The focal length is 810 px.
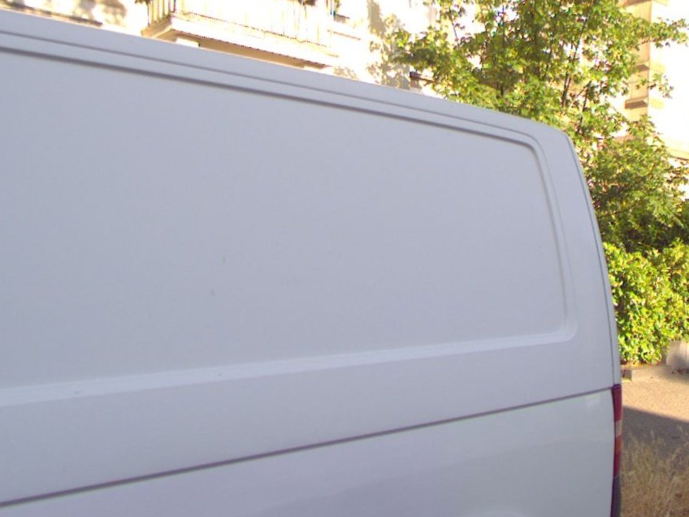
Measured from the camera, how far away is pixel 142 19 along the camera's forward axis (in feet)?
5.06

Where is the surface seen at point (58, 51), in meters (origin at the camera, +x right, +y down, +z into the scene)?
(-0.50, -0.35, 1.49)

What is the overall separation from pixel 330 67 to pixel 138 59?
416 millimetres

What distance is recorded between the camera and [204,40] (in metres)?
1.66

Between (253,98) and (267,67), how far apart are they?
160 millimetres

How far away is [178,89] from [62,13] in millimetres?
249

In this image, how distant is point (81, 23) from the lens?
163 cm

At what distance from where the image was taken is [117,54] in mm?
1573

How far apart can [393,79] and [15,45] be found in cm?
94

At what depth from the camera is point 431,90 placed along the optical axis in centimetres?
216

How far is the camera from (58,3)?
59.5 inches

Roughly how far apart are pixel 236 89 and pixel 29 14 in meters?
0.47

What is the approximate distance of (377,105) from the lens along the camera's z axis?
1.93 m

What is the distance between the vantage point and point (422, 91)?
1981 mm

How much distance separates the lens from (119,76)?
1512 millimetres

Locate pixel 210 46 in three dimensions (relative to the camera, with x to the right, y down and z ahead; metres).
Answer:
(-0.26, -0.40, 1.64)

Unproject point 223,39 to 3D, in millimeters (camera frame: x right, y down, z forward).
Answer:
(-238, -421, 1664)
